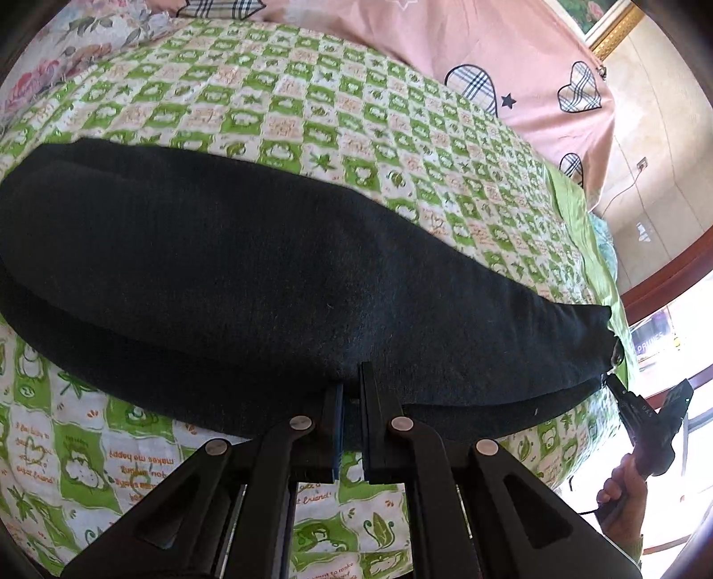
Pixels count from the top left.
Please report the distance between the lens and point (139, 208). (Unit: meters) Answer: Close to 0.11 meters.
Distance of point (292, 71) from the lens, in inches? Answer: About 10 inches from the camera.
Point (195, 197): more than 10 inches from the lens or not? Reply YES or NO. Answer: NO.
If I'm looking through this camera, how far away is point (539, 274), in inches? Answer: Maybe 12 inches.
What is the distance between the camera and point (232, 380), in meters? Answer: Looks like 0.12 meters.
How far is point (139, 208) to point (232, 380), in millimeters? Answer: ~109 millimeters
